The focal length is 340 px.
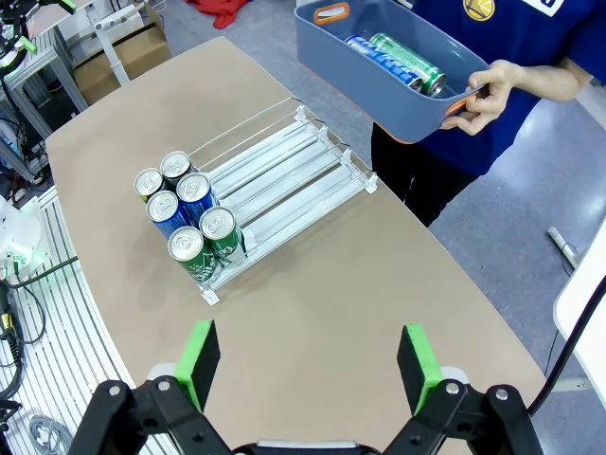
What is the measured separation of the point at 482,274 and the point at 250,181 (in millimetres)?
1323

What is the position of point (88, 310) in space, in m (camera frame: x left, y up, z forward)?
(0.505, -0.176, 0.680)

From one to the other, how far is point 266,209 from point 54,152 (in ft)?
2.009

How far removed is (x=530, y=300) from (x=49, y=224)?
6.602 ft

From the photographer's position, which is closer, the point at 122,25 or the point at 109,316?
the point at 109,316

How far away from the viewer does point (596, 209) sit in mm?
1630

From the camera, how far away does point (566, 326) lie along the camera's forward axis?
534mm

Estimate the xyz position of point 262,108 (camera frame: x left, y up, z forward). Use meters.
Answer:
(0.091, 0.289, 0.734)

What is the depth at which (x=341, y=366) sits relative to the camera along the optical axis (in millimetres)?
520

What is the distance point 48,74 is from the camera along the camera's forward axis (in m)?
1.598

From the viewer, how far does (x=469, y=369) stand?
50.9cm

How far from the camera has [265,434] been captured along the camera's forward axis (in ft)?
1.561

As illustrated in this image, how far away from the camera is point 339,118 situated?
183.9cm

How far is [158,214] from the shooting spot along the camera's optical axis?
0.472 m

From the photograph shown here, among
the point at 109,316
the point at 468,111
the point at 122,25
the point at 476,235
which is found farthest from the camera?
the point at 122,25

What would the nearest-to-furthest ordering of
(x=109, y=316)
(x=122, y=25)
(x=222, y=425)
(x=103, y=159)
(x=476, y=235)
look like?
(x=222, y=425), (x=109, y=316), (x=103, y=159), (x=476, y=235), (x=122, y=25)

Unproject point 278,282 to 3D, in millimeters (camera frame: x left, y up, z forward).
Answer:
(41, -80, 576)

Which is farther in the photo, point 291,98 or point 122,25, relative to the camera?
point 122,25

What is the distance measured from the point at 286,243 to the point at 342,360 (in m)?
0.225

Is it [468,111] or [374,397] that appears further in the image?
[374,397]

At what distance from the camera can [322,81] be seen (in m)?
1.950

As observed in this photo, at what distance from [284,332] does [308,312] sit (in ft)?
0.169

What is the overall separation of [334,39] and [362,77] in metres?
0.065
